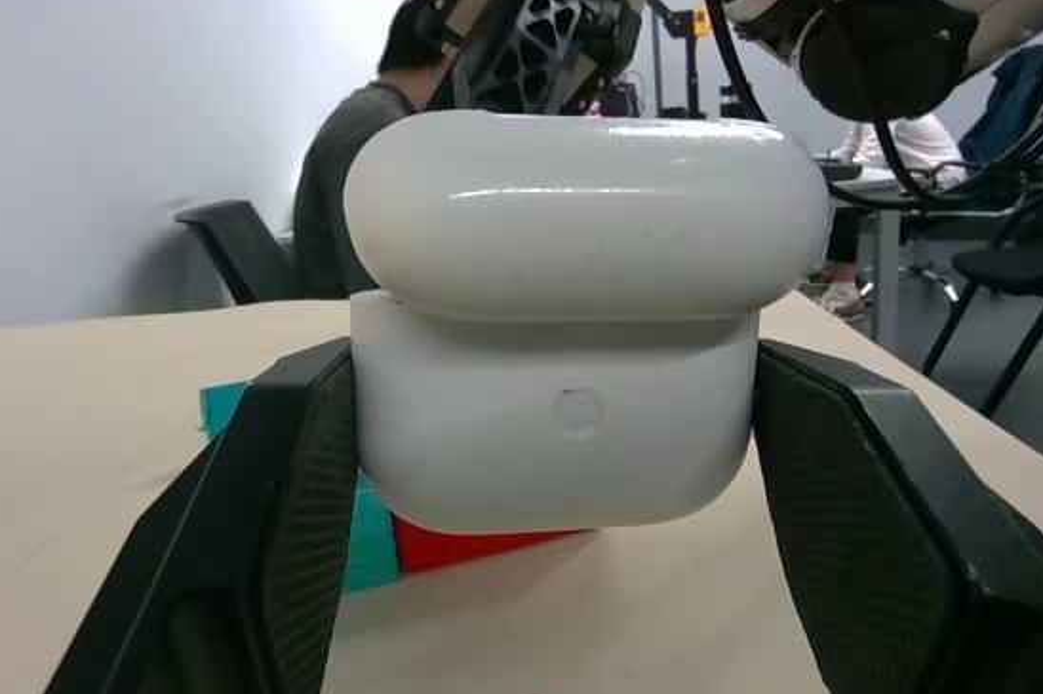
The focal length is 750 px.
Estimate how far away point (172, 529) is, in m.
0.065
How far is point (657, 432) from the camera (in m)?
0.088
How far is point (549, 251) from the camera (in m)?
0.078
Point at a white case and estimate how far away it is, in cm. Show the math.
Pixel: (560, 343)
Edge pixels: (351, 322), (758, 322)
Span in pixels = 758 − 351 = 407 px
Actual span ≈ 5.0 cm
Depth = focal length × actual span / span in pixels = 750 × 5.0 / 407 = 9.2 cm
